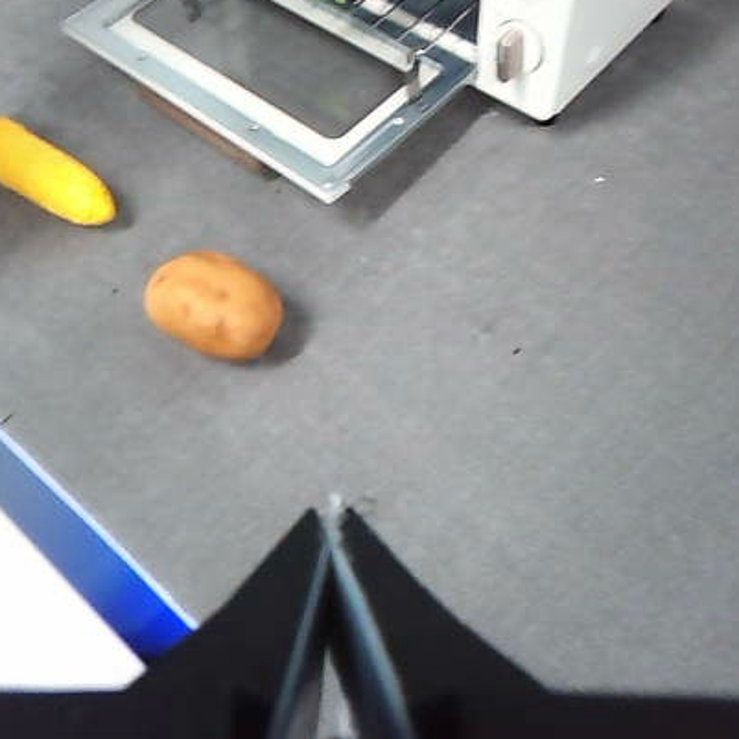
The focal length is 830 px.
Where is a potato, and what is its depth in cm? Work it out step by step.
Location: (205, 297)
Opposite edges: (154, 271), (273, 334)
Size in the image = sqrt((273 - 154)^2 + (334 - 271)^2) = 135 px
Real size: about 8.7 cm
Depth = focal length * real size / size in the image = 830 * 8.7 / 135 = 53.5 cm
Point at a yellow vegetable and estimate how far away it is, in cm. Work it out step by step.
Location: (21, 159)
Opposite edges: (28, 198), (58, 150)
Size in the image = sqrt((58 - 28)^2 + (198 - 150)^2) = 57 px
Real size: about 4.1 cm
Depth = focal length * real size / size in the image = 830 * 4.1 / 57 = 59.7 cm
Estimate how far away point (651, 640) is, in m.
0.441
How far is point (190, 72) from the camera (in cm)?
61.7
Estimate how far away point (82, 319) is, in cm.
57.1
